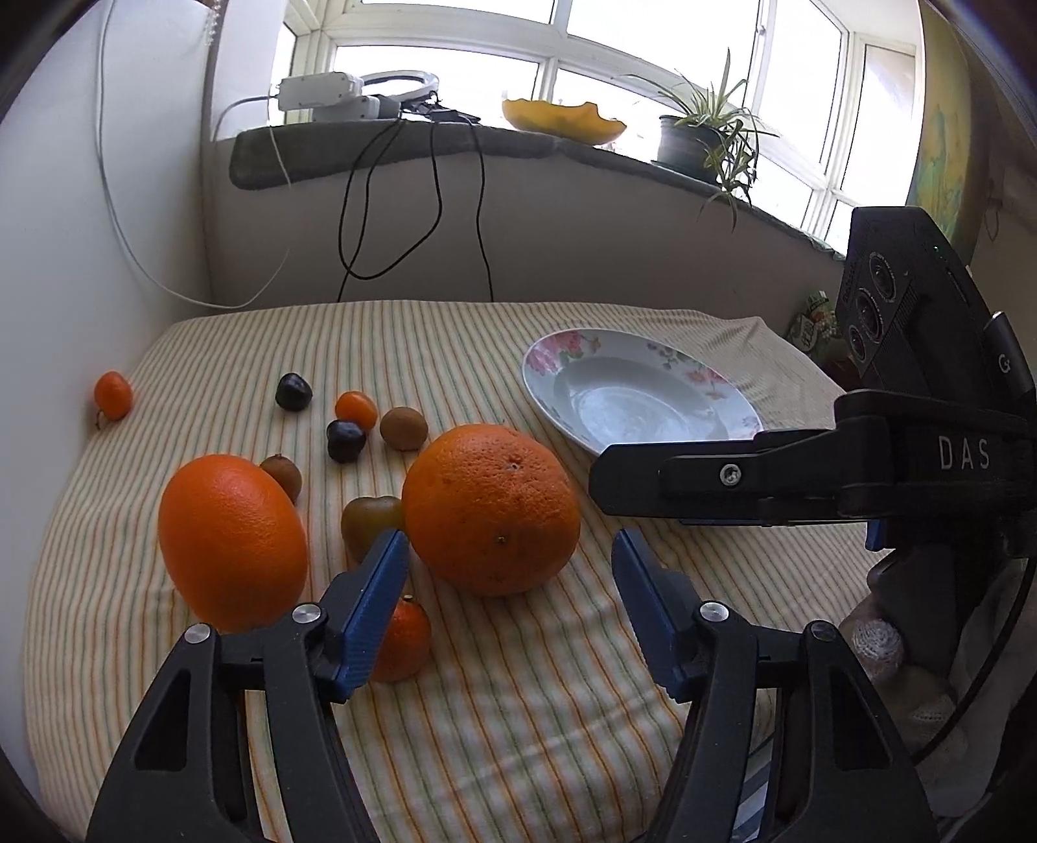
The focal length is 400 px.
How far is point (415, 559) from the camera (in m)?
0.173
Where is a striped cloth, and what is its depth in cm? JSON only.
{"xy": [535, 727], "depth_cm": 12.0}
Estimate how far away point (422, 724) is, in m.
0.115
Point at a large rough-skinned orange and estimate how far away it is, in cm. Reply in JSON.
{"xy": [491, 510], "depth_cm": 13.8}
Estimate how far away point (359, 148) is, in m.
0.368
